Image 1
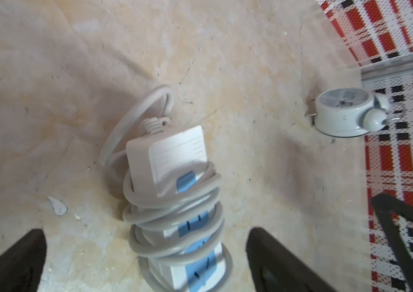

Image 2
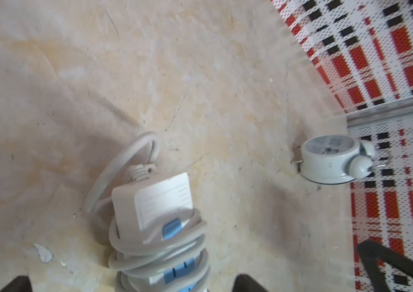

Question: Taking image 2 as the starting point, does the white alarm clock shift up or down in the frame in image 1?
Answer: up

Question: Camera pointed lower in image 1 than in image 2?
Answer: yes

